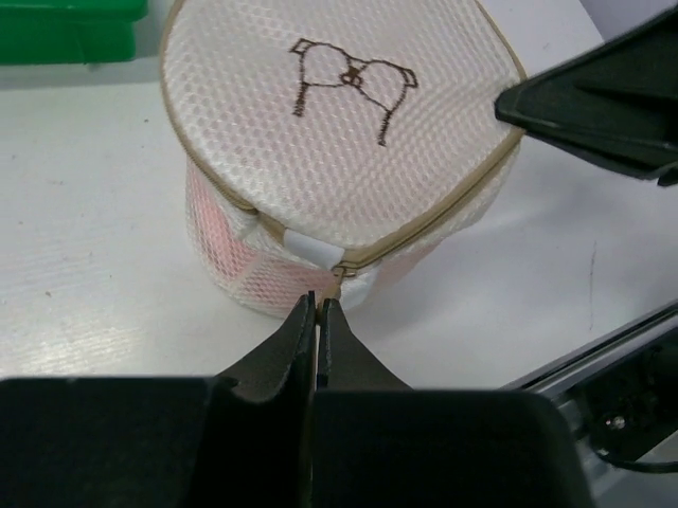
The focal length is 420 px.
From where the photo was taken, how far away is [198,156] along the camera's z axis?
15.6cm

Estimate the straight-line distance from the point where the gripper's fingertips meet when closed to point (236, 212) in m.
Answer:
0.050

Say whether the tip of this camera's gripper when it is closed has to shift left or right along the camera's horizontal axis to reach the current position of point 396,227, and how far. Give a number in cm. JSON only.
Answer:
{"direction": "right", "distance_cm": 3.0}

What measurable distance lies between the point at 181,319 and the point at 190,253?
46mm

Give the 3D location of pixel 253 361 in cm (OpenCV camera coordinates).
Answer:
(-1.8, 2.2, 8.8)

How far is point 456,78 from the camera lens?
189 mm

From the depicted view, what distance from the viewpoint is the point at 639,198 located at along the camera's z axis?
478 millimetres

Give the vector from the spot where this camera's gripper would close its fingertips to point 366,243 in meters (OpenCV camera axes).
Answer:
(0.017, -0.023, 0.014)

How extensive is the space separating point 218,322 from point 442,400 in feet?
0.867

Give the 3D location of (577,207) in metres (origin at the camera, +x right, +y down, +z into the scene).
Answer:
(0.255, -0.052, 0.436)

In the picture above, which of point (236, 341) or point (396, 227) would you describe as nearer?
point (396, 227)

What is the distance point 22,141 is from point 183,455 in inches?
13.07

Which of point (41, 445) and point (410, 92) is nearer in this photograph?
point (41, 445)

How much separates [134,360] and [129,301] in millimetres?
38

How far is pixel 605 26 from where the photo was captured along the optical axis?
0.594 metres

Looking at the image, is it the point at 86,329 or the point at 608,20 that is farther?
the point at 608,20

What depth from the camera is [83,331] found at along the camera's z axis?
252 mm

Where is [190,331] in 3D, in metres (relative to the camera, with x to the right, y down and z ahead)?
(-0.097, 0.049, 0.272)

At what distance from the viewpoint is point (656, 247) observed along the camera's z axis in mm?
457

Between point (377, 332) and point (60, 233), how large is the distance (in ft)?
0.746

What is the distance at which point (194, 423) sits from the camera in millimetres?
32

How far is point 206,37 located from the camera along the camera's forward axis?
0.167 meters

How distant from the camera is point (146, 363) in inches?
10.13

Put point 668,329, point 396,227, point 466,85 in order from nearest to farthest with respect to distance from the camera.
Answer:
point 396,227 → point 466,85 → point 668,329

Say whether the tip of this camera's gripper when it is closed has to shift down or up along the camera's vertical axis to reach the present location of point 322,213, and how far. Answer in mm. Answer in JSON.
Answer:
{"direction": "up", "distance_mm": 35}

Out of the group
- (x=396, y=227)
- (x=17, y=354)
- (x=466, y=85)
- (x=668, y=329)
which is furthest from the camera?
(x=668, y=329)

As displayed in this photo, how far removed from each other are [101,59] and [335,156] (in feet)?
0.837
